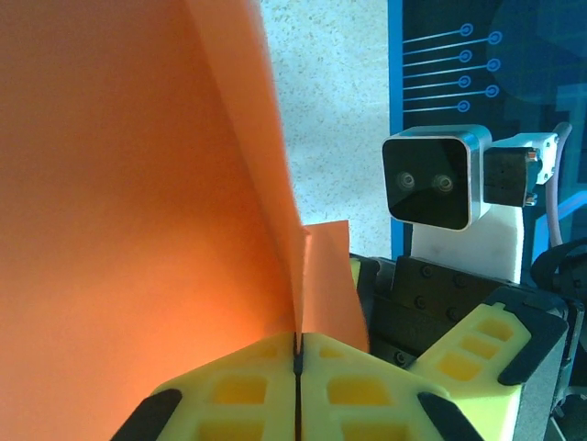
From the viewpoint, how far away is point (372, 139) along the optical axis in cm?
50.7

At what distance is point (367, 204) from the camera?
512 millimetres

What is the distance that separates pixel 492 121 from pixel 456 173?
1.588 ft

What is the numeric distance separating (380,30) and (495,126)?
228mm

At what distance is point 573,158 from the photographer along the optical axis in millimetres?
496

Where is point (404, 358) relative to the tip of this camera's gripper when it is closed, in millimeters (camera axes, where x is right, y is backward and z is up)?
(50, -73, -31)

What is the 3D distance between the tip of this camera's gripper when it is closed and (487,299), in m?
0.077

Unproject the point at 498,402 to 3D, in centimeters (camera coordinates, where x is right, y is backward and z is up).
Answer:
(5.3, -9.1, -4.7)

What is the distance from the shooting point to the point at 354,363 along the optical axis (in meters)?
0.072

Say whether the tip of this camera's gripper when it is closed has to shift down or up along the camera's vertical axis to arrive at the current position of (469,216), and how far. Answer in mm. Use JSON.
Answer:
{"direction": "up", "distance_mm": 36}

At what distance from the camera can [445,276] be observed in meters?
0.158

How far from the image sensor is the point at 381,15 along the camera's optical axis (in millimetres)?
496

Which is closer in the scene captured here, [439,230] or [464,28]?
[439,230]

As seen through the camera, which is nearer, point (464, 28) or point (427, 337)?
point (427, 337)

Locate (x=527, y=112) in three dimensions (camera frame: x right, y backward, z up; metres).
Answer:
(0.341, -0.514, 0.156)

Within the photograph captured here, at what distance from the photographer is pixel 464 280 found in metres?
0.152

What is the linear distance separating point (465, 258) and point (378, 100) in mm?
404

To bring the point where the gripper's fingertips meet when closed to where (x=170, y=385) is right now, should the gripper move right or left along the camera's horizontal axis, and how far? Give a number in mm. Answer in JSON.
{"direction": "left", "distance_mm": 23}

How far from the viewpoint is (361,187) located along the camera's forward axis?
49.3 centimetres

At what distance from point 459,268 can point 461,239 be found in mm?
13

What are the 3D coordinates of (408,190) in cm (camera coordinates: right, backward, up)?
(5.1, -15.9, 1.3)

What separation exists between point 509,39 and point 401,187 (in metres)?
0.497

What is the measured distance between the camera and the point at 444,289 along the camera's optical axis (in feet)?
0.518

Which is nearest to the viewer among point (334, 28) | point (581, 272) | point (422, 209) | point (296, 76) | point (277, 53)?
point (422, 209)

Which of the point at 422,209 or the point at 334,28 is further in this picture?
the point at 334,28

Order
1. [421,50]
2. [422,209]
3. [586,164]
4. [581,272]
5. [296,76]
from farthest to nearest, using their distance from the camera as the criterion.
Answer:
[421,50]
[586,164]
[296,76]
[581,272]
[422,209]

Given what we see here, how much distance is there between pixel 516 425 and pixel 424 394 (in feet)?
0.192
